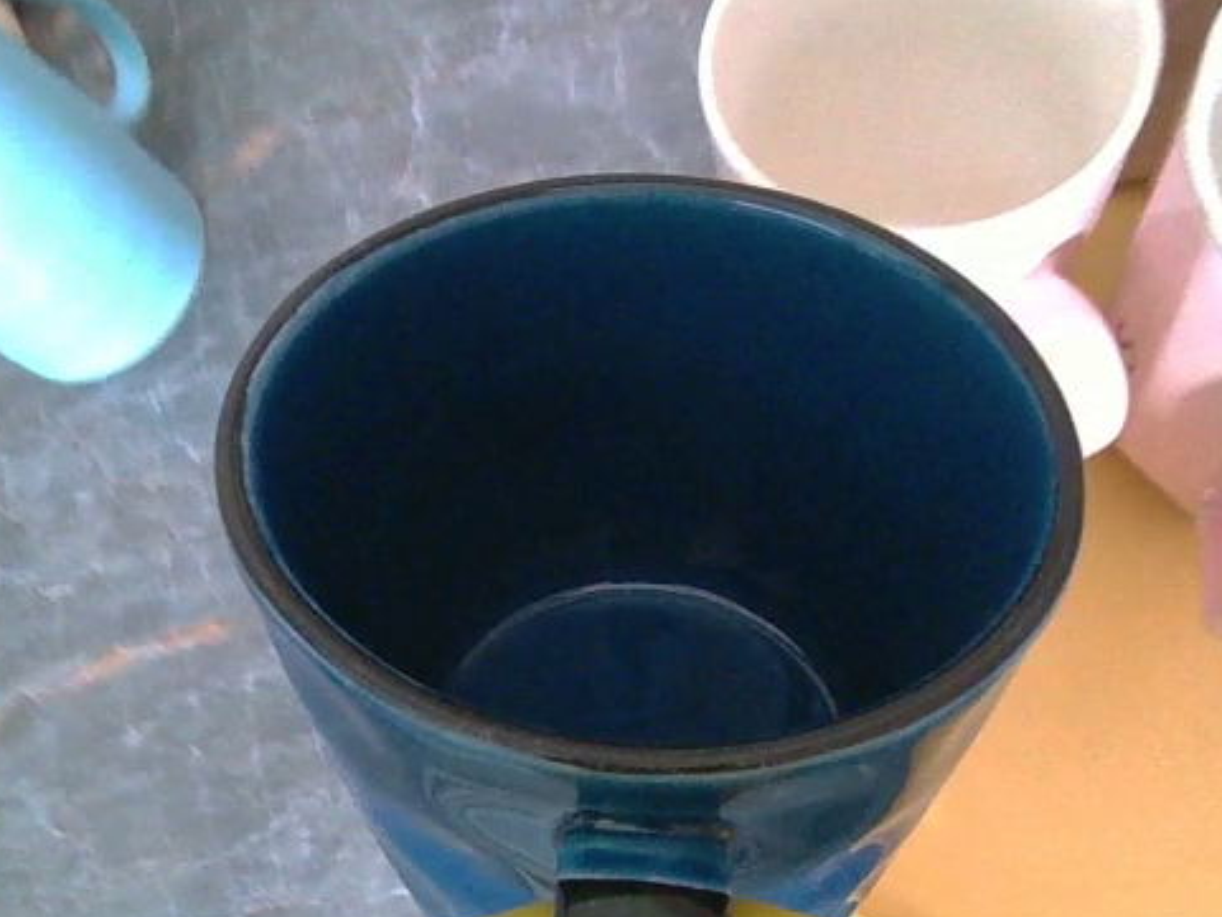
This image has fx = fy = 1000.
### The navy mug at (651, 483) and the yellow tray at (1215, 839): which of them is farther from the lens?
The yellow tray

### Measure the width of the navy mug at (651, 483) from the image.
7.9 centimeters

